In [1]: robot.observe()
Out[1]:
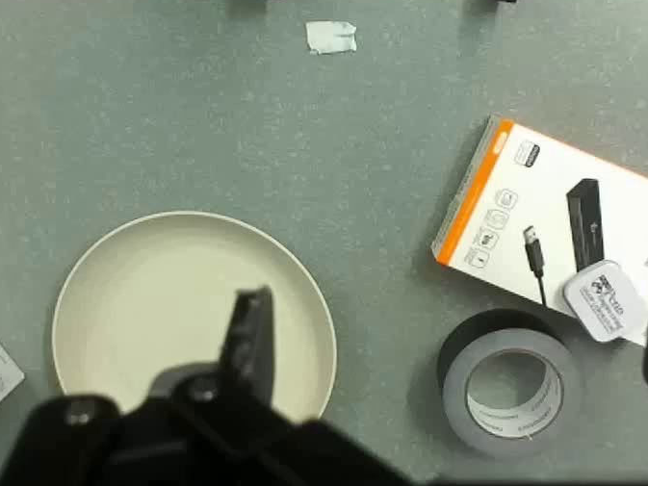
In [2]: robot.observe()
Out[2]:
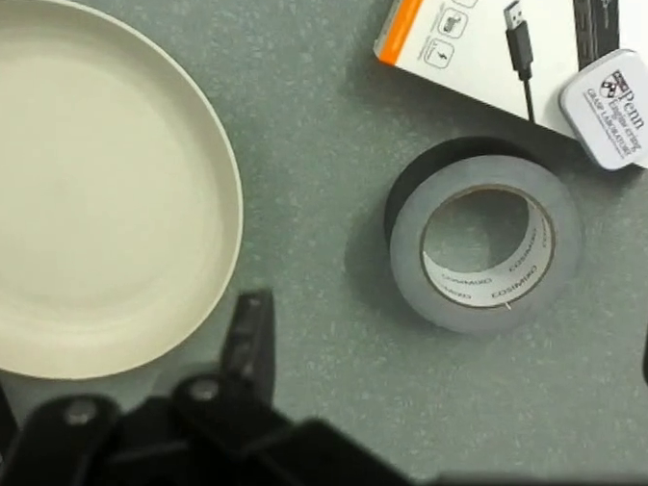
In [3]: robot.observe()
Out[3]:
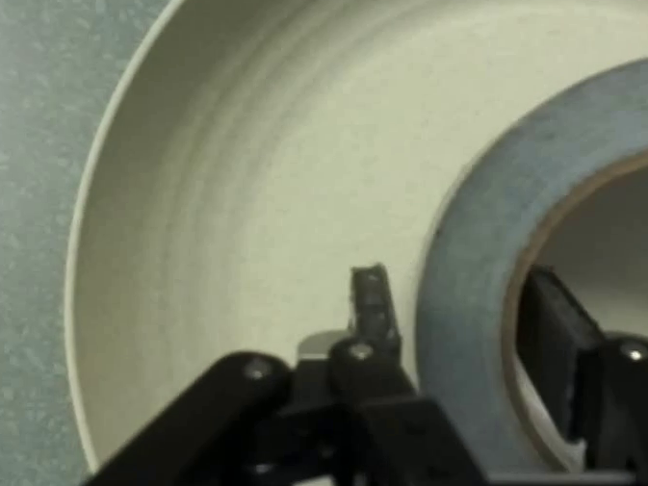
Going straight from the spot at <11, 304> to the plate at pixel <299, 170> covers 10 cm.
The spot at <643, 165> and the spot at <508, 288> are 4 cm apart.
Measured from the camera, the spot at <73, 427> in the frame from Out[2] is 10 cm away.
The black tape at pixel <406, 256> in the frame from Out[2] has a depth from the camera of 42 cm.
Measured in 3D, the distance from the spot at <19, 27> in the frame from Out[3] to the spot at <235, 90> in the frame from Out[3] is 8 cm.
